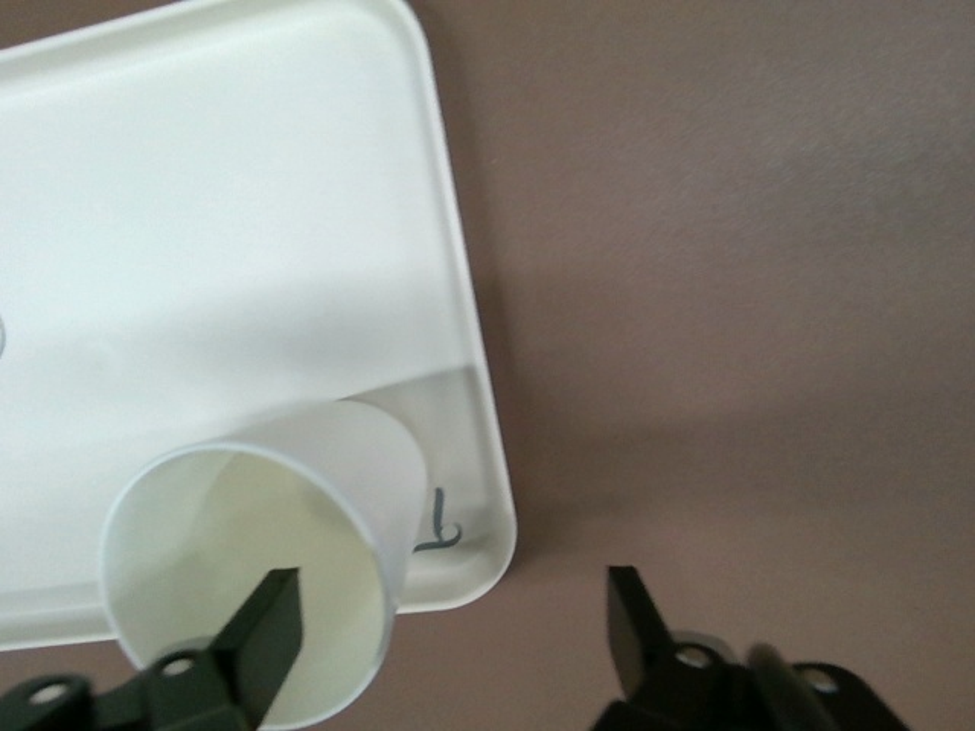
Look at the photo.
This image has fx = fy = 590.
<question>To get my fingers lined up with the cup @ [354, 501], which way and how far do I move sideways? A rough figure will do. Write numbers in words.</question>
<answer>Left two centimetres.</answer>
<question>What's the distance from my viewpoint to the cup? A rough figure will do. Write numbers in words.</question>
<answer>Fourteen centimetres.</answer>
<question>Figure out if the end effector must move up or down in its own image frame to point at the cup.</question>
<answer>Up.</answer>
